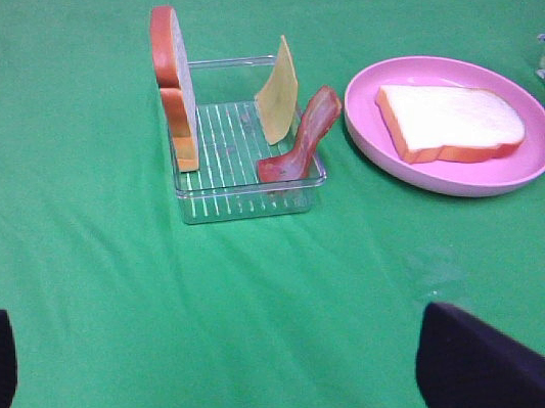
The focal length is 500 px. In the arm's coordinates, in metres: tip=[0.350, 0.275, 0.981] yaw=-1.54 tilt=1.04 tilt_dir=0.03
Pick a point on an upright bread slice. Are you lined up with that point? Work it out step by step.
Upright bread slice: pixel (172, 88)
Going straight down, the gripper lands: below the picture
Offset right in the picture ≈ -0.033 m
Offset up in the picture ≈ 0.301 m
Picture right, in the arm's axes = (cos(yaw), sin(yaw)) = (cos(-1.54), sin(-1.54)) = (0.031, -1.000)
Picture up, in the arm's axes = (-sin(yaw), cos(yaw)) = (1.000, 0.031)
Move = offset right × picture right + offset up × picture up = -0.033 × (0.031, -1.000) + 0.301 × (1.000, 0.031) = (0.300, 0.042) m
Goal = tip + move = (0.350, 0.275) + (0.300, 0.042) = (0.650, 0.317) m
Length of the move = √(0.300² + 0.042²) = 0.303 m
Lined up (within 0.02 m)? 0.303 ≥ 0.02, so no
